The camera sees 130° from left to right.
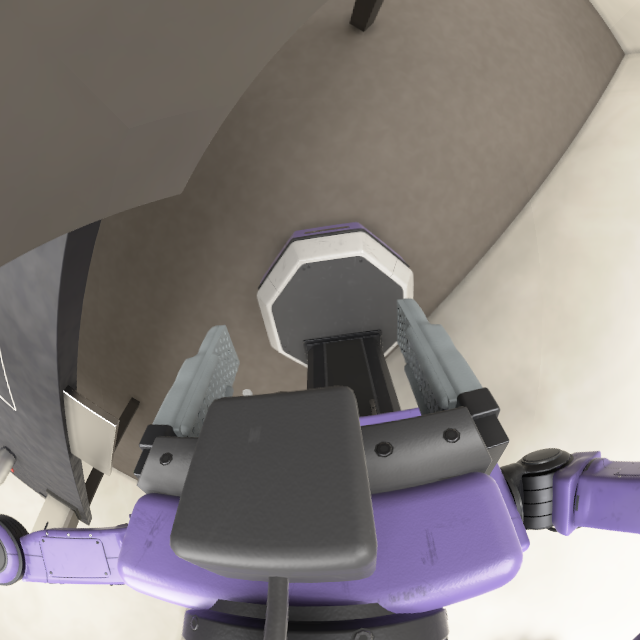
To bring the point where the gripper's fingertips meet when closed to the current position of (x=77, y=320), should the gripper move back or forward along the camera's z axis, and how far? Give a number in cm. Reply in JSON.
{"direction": "forward", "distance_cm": 9.1}

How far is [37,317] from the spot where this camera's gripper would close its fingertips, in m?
0.31

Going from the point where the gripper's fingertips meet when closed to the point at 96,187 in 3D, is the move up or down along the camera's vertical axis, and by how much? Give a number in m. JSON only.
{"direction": "up", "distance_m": 0.061}

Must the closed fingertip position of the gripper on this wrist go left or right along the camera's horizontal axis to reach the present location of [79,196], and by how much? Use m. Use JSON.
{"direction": "left", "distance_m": 0.087}

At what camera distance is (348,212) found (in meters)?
0.92

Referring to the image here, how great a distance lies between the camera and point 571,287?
0.58 metres

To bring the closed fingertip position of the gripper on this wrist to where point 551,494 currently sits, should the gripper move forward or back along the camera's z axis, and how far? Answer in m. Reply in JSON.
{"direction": "forward", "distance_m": 0.057}

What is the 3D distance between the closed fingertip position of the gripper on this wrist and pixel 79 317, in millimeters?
297

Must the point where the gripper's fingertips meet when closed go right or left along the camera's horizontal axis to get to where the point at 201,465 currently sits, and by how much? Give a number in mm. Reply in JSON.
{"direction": "left", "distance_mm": 17}

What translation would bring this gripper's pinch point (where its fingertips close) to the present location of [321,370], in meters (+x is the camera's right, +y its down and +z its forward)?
(0.008, 0.130, 0.604)

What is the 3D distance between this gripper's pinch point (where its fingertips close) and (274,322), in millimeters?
707

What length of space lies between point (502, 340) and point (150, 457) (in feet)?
3.00

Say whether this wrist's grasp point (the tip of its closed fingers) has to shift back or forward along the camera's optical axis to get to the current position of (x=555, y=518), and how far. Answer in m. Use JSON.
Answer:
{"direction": "forward", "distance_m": 0.034}

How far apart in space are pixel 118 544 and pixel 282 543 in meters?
0.38

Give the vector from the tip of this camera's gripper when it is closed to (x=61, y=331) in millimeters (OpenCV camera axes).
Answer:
(-279, 5, 60)

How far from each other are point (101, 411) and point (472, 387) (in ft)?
1.40

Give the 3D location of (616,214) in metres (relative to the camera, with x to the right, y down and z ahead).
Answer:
(0.907, -0.323, 0.475)

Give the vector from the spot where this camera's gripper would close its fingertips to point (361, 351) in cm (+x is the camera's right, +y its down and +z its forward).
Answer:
(12.4, 8.3, 64.8)

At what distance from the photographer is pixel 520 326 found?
70.5 cm

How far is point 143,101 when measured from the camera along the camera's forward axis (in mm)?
70
